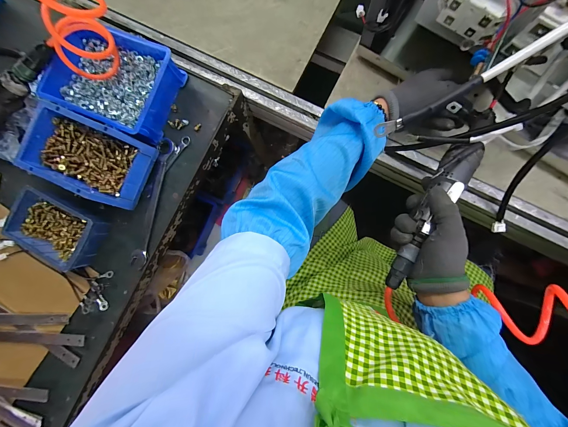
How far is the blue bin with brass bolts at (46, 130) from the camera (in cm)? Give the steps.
Opposite edges: (26, 131), (146, 183)
Real span ≈ 22.0 cm
Span in the image = √((146 - 26)² + (183 - 131)²) = 131 px
Focal length ≈ 240 px
Depth = focal length × real span / span in the image = 240 × 22.0 / 131 = 40.3 cm
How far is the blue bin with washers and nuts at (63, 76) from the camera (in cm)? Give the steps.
Opposite edges: (53, 57), (171, 104)
Real span ≈ 22.2 cm
Span in the image = √((171 - 53)² + (104 - 57)²) = 127 px
Depth = focal length × real span / span in the image = 240 × 22.2 / 127 = 42.0 cm
